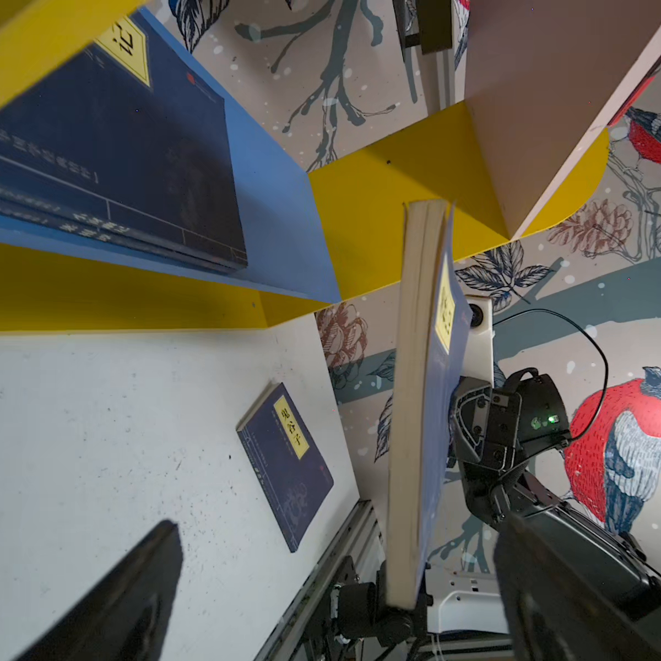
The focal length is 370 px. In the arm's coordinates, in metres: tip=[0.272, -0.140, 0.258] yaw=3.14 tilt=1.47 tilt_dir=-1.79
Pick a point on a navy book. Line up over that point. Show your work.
Navy book: pixel (102, 152)
Spot straight below the gripper: left of the picture
Error right in the picture ≈ -0.086 m, after correcting for the viewing angle (in raw pixels, the point is right of the landing spot)
Error up in the picture ≈ 0.140 m
Picture right, in the arm's axes = (cos(yaw), sin(yaw)) = (cos(3.14), sin(3.14)) = (-1.000, 0.002)
Picture up, in the arm's axes = (-sin(yaw), cos(yaw)) = (-0.002, -1.000)
Move = error right × picture right + error up × picture up = -0.086 × (-1.000, 0.002) + 0.140 × (-0.002, -1.000) = (0.086, -0.140) m
Goal = tip + move = (0.272, -0.140) + (0.086, -0.140) = (0.358, -0.280) m
Length of the move = √(0.086² + (-0.140)²) = 0.164 m
Already lined up (within 0.02 m)? 0.164 ≥ 0.02, so no
